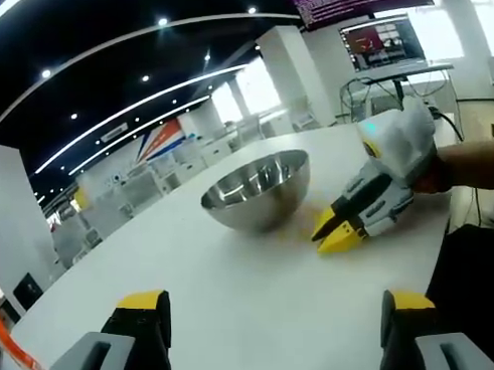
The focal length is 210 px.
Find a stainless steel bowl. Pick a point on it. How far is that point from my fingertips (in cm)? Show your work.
Where the fingertips would meet: pixel (272, 274), depth ~ 12.4 cm
Stainless steel bowl: pixel (254, 198), depth ~ 26.0 cm
Ahead = object depth - fingertip depth = 26.0 - 12.4 = 13.6 cm
Right of the fingertips ~ -2.5 cm
Down from the fingertips ~ -4.3 cm
Straight-line distance = sqrt(ahead**2 + right**2 + down**2) = sqrt(13.6**2 + (-2.5)**2 + (-4.3)**2) = 14.5 cm
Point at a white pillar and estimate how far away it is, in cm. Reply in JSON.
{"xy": [290, 62], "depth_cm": 352.4}
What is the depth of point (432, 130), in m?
0.156
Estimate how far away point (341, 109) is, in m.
3.945
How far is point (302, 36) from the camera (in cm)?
365.7
